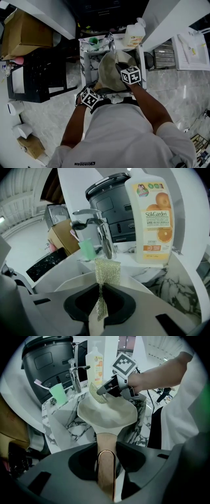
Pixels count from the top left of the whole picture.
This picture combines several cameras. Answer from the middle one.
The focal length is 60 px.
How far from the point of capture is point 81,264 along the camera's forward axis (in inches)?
11.23

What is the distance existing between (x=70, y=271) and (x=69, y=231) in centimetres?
56.7

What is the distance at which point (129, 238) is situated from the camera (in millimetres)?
507

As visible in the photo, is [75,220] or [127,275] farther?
[75,220]

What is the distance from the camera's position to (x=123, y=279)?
0.17 metres

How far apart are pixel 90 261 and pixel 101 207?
0.53 metres

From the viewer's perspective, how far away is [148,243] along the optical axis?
11.2cm

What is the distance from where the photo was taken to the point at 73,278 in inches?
6.59

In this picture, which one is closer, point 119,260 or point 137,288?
point 137,288

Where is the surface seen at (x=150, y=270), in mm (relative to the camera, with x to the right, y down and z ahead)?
(134, 52, 131)

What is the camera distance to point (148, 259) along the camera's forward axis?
126 mm

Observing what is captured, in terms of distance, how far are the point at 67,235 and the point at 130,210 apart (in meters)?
0.71

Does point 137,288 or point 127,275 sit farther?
point 127,275

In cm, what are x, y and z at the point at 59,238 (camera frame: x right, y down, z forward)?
(-51.3, -16.7, 51.8)

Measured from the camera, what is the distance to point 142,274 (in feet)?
0.48

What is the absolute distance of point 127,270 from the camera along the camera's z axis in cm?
16.5

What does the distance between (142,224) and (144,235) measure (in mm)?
25
